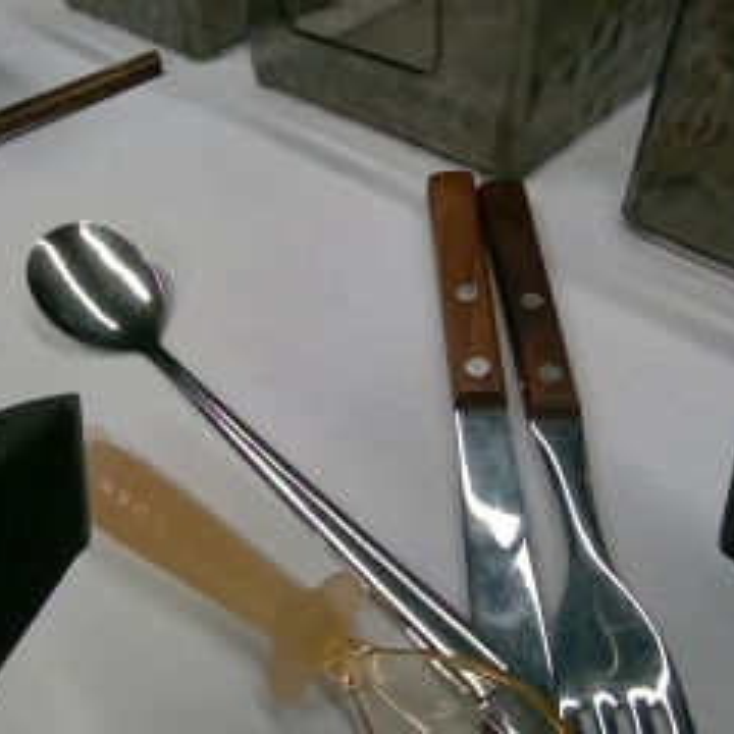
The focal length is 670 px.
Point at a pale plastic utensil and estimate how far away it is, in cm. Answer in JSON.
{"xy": [420, 692], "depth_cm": 12.2}
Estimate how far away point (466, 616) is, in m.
0.137
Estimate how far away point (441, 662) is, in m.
0.127
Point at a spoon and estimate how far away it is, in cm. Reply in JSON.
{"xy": [96, 282], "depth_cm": 20.1}
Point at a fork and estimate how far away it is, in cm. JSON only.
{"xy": [619, 695], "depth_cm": 12.2}
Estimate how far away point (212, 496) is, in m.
0.163
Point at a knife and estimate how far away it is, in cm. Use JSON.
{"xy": [506, 604], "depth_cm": 13.4}
